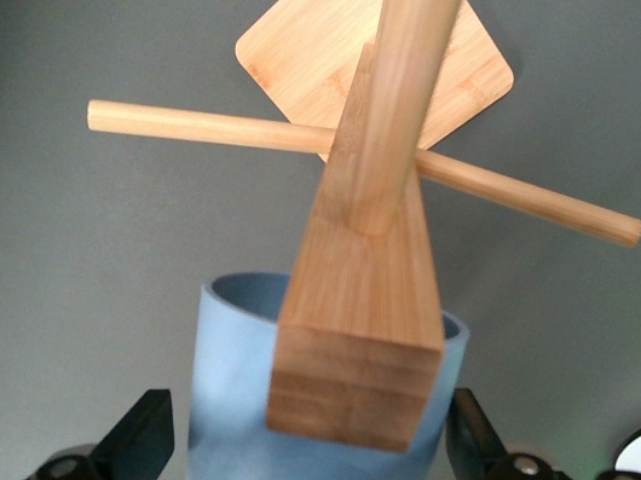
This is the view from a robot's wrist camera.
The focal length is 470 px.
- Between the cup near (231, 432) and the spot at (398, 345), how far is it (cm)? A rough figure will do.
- That's roughly 6 centimeters.
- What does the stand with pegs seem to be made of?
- It seems to be made of light wood, possibly bamboo.
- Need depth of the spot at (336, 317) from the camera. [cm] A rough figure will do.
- It's about 7 centimeters away.
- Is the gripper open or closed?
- The gripper is open, with its two black fingers apart.
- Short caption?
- Wooden peg stand and blue cup
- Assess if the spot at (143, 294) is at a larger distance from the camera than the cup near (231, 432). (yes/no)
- Yes
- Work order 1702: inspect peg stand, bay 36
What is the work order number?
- 1702
